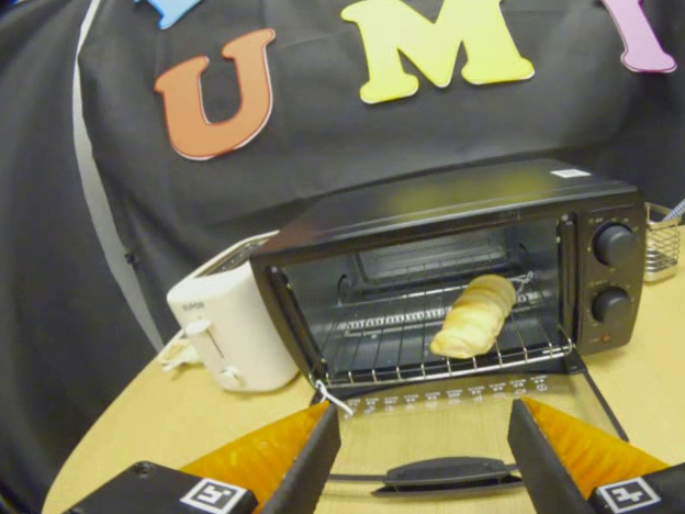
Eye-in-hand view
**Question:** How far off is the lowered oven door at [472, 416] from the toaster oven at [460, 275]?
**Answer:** 225 millimeters

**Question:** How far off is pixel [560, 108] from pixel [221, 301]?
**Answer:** 667 millimeters

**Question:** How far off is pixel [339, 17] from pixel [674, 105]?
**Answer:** 757 millimeters

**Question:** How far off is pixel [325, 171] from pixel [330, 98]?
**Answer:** 171 millimeters

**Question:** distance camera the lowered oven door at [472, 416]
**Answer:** 254 millimeters

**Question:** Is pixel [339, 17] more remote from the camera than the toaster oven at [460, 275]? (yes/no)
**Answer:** yes

